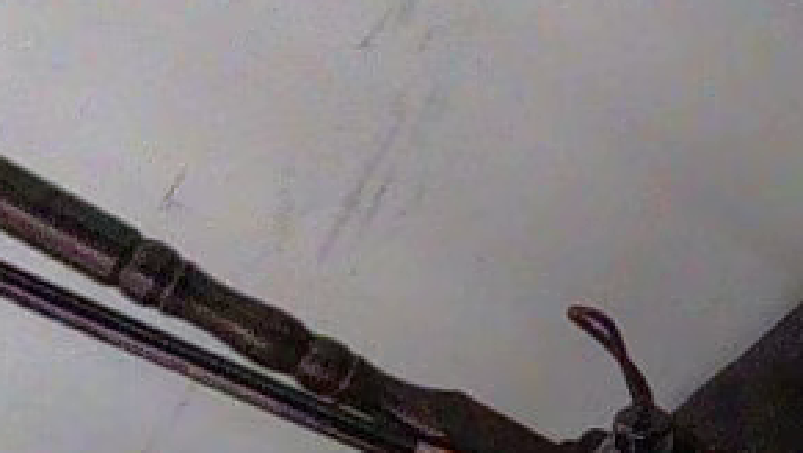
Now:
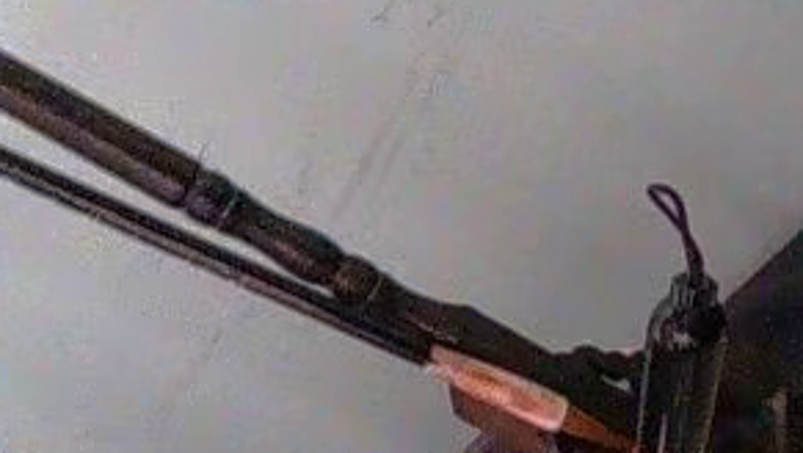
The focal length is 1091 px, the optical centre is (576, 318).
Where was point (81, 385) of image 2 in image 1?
[49, 435]
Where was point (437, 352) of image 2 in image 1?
[422, 451]
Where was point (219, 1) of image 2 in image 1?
[185, 26]
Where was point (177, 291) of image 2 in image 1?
hidden
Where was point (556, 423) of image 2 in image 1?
out of view
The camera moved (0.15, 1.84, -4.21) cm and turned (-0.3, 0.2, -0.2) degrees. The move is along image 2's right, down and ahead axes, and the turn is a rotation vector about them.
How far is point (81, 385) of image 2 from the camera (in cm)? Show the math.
In image 1: (49, 435)
Lens distortion: small
Corrected for the turn = (49, 435) rotated by (0.3, -0.2, 0.2) degrees = (44, 428)
Shift in y = 428 - 385 = 43 px
Pixels from centre = 428 - 318 = 110 px
Depth = (focal length * move down - pixels from centre * move ahead) / shift = (1091 * 1.84 - 110 * (-4.21)) / 43 = (2007.44 - (-463.1)) / 43 = 2470.54 / 43 = 57.5 cm
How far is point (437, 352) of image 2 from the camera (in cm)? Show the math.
In image 1: (422, 451)
Lens distortion: small
Corrected for the turn = (422, 451) rotated by (0.3, -0.2, 0.2) degrees = (418, 445)
Shift in y = 445 - 352 = 93 px
Pixels from centre = 445 - 318 = 127 px
Depth = (focal length * move down - pixels from centre * move ahead) / shift = (1091 * 1.84 - 127 * (-4.21)) / 93 = (2007.44 - (-534.67)) / 93 = 2542.11 / 93 = 27.3 cm
